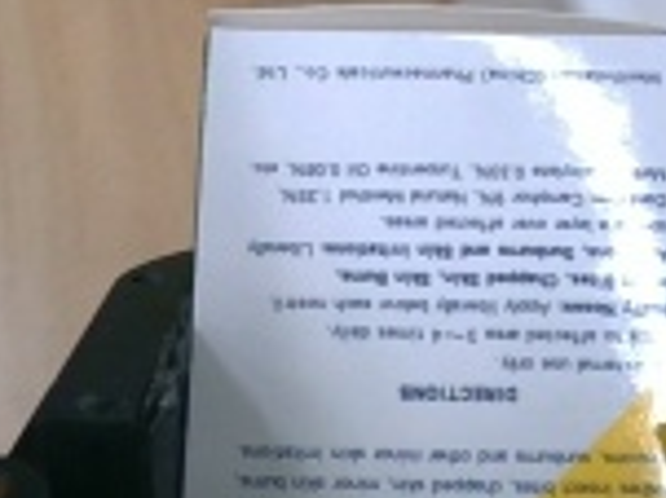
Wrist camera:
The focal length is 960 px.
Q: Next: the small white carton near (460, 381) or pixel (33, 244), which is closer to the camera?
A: the small white carton near (460, 381)
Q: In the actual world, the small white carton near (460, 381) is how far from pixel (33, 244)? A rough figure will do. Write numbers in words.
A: two hundred seventeen millimetres
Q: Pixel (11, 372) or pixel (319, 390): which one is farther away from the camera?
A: pixel (11, 372)
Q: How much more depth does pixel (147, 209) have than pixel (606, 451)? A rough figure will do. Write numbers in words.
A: one hundred ninety-seven millimetres
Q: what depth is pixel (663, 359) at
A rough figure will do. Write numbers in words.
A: eighty-two millimetres
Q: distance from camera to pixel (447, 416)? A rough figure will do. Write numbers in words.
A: eighty-one millimetres
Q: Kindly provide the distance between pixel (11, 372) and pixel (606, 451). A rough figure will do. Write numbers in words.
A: two hundred sixteen millimetres
